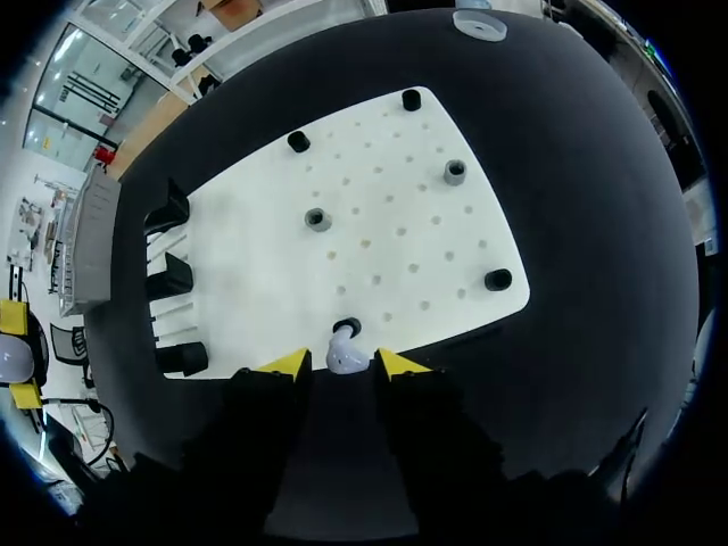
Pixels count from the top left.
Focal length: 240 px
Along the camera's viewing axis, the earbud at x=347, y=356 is 9.3 centimeters out.
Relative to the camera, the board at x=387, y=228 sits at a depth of 12.7 centimeters.
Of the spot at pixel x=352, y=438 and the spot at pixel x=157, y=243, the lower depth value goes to the spot at pixel x=352, y=438.
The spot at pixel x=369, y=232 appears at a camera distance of 12.9 centimeters.
